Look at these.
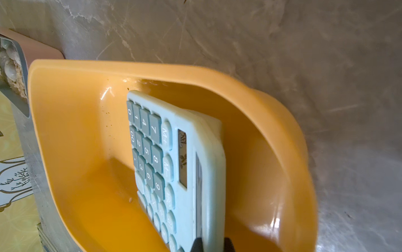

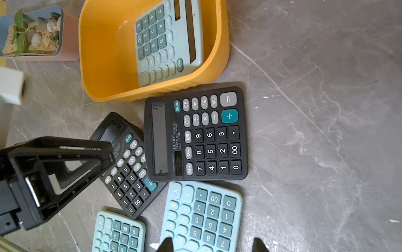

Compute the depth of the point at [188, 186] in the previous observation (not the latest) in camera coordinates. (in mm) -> It's roughly 104 millimetres from the lens.
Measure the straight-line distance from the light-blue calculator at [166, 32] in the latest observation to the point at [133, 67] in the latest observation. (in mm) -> About 95 millimetres.
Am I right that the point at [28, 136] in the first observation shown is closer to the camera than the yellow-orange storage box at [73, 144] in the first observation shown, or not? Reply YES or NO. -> NO
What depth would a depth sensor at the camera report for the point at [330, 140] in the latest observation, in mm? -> I'd say 224 millimetres.
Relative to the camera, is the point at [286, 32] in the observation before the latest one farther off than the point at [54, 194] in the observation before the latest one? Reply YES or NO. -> NO
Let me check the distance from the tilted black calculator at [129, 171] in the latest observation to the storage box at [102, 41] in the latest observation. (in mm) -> Straight line: 219 millimetres.
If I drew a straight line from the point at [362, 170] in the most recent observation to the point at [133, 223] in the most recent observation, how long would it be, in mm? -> Around 348 millimetres.
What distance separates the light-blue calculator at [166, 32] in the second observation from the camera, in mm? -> I'd say 307 millimetres.
